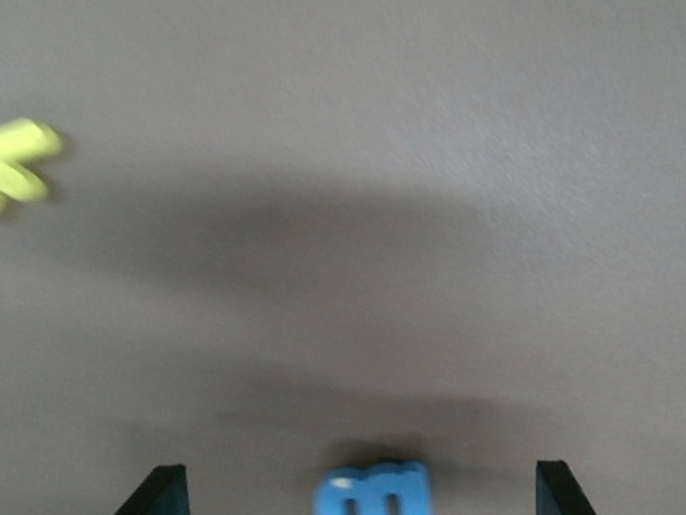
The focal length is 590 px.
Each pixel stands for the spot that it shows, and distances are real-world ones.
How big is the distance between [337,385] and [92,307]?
0.270ft

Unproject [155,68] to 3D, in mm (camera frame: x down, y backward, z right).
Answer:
(-58, -188, -57)

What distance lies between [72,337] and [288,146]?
0.307 ft

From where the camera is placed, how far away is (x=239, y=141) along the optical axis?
188 mm

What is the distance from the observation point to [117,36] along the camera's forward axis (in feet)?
0.618

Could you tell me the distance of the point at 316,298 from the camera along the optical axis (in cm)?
19.1

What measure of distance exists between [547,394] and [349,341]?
0.067 metres

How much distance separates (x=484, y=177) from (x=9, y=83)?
15.0cm

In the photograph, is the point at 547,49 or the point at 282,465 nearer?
the point at 547,49

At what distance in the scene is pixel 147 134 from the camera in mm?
191

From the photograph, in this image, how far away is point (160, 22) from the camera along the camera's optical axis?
187 mm

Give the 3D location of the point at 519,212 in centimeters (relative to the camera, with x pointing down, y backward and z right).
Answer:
(-1.4, -18.2, 5.6)

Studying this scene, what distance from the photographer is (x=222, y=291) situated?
0.634 feet

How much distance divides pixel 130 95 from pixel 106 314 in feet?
0.228

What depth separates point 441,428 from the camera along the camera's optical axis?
19.1 cm

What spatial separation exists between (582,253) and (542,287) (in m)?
0.017

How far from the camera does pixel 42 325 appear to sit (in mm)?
200

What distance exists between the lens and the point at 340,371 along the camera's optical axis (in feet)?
0.632

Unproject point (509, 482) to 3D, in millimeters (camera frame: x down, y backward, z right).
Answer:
(75, -191, 55)
